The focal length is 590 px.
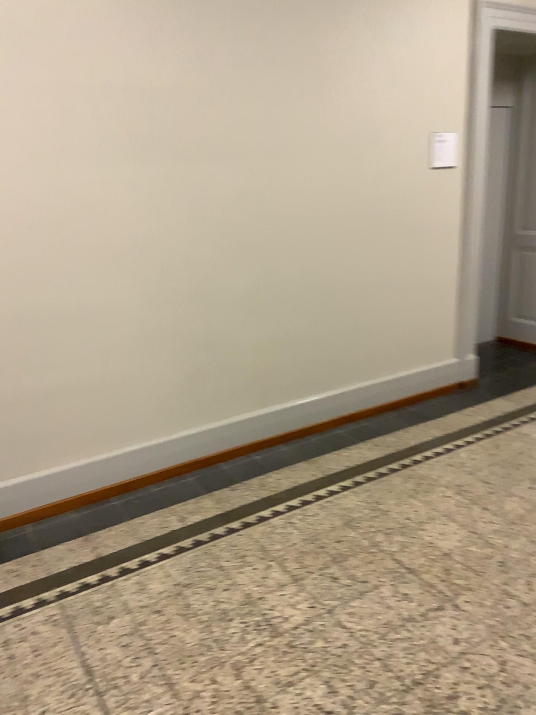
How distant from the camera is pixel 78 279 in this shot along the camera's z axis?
2729 millimetres

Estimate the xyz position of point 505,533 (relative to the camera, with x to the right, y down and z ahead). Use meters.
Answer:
(1.03, 0.79, 2.56)

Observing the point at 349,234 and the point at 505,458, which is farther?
the point at 349,234

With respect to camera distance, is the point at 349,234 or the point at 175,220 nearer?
the point at 175,220

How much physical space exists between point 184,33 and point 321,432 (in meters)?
2.25

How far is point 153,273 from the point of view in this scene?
2.93 metres

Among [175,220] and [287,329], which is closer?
[175,220]

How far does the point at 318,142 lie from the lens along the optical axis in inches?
129

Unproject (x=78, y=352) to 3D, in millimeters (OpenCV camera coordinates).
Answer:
(-895, 11, 2803)

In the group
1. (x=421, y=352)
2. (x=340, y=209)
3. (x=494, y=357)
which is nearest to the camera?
(x=340, y=209)

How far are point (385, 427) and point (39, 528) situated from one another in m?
2.01

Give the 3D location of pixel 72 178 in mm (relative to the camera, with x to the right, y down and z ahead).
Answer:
(-864, -760, 2629)

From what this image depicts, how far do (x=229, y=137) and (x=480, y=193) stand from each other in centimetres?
185

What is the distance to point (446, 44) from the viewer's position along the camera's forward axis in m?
3.50

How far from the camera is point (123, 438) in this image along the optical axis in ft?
9.92

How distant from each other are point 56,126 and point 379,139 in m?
1.85

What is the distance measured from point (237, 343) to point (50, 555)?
1.42 meters

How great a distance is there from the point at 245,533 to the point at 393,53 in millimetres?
2719

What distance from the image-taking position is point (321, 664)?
1892 millimetres

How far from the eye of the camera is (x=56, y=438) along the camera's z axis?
9.30ft

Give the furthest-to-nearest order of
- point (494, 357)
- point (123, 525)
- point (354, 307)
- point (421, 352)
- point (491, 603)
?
point (494, 357), point (421, 352), point (354, 307), point (123, 525), point (491, 603)

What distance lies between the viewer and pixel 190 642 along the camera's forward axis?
201 centimetres

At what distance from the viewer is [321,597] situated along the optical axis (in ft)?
7.20
